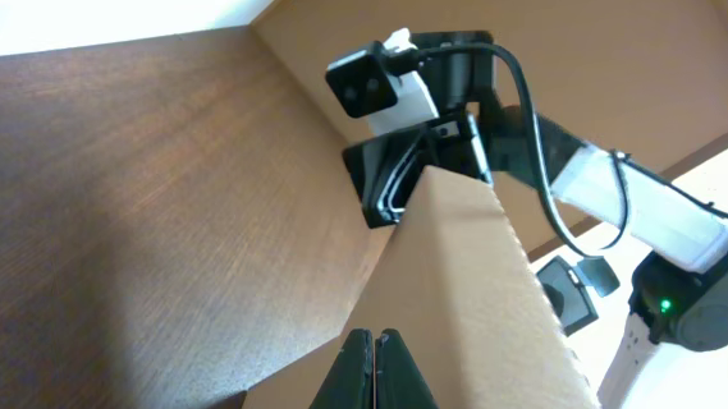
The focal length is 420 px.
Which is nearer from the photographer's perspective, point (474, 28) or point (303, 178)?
point (303, 178)

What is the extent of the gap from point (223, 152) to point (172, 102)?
0.249 ft

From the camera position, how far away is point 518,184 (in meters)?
0.923

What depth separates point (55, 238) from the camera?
274 millimetres

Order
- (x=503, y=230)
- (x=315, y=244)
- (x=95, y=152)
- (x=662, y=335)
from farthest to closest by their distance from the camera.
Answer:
(x=315, y=244), (x=662, y=335), (x=95, y=152), (x=503, y=230)

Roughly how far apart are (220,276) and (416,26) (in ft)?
2.124

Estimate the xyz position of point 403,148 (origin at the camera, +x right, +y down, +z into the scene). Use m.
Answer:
(0.026, -0.036, 0.267)

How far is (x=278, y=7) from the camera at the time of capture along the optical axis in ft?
2.720

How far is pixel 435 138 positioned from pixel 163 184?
0.250m

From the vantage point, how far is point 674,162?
0.834m

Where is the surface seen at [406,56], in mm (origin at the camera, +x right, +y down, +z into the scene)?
(29, -100, 278)

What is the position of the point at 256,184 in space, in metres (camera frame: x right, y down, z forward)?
(-0.129, -0.024, 0.507)

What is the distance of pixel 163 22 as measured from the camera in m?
0.511

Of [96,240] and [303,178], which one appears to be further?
[303,178]

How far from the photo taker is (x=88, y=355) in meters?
0.248

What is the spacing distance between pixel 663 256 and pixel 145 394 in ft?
1.475

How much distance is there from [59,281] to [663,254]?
49.4 cm

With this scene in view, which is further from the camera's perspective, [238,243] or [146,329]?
[238,243]

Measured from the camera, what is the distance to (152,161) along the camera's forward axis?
1.275 feet

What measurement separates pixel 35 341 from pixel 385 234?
583 mm

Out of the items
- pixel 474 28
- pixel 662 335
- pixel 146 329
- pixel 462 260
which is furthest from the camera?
pixel 474 28

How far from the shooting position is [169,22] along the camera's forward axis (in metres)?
0.528

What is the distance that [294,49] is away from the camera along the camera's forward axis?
0.852 metres
